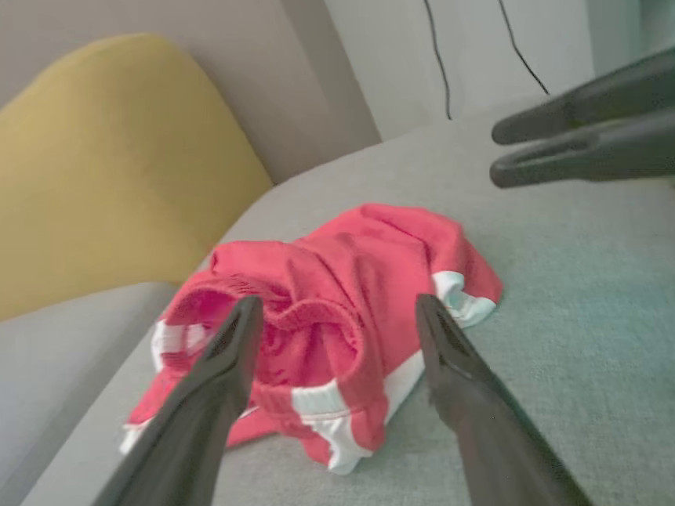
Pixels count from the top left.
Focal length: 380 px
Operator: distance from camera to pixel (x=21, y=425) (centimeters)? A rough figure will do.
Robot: 45 centimeters
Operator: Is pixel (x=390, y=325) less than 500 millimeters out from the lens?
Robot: yes
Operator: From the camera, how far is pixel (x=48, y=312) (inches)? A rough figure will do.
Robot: 32 inches
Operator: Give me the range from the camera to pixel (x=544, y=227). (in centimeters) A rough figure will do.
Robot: 26 centimeters
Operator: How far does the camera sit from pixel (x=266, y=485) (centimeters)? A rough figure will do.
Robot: 19 centimeters
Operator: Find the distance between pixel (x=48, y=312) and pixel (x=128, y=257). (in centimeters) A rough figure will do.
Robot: 27 centimeters
